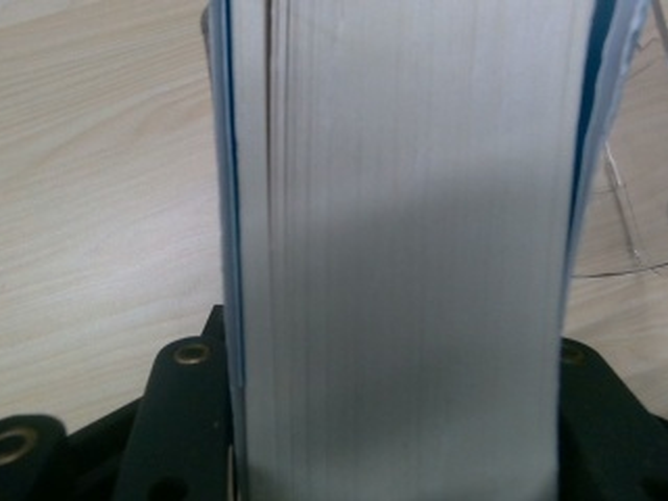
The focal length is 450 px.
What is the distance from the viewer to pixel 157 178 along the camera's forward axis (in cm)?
28.2

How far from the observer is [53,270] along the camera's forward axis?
0.890ft

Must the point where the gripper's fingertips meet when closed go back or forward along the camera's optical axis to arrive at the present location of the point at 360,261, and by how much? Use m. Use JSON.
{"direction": "back", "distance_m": 0.057}

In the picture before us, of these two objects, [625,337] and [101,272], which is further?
[625,337]

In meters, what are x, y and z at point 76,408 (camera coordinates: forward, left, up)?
(0.268, 0.159, -0.097)

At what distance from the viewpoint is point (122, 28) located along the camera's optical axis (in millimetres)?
286

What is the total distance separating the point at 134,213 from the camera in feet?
0.916

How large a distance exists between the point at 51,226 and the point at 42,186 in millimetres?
26

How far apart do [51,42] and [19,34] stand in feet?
0.068

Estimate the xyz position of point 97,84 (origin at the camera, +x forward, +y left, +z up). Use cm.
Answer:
(28.2, 15.3, 10.8)

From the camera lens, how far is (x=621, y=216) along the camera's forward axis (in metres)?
0.316

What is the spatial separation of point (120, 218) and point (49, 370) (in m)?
0.104

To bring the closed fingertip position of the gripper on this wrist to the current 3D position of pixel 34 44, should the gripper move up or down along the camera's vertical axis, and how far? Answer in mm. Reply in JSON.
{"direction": "up", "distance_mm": 140}

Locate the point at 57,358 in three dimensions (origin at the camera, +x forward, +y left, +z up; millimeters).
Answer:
(268, 171, -67)

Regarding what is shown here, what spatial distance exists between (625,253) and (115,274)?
335 mm

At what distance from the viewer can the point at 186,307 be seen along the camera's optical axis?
0.916 ft

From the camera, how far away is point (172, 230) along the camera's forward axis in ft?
0.923

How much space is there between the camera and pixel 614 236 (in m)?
0.314

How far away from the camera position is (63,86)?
0.279 meters

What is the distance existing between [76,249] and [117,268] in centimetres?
2.9

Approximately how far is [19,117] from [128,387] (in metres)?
0.185

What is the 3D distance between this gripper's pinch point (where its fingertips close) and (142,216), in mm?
211

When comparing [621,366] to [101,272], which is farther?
[621,366]

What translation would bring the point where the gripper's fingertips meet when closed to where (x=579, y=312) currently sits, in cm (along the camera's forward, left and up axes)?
(19.5, -15.8, -3.4)

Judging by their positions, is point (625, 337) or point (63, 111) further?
point (625, 337)
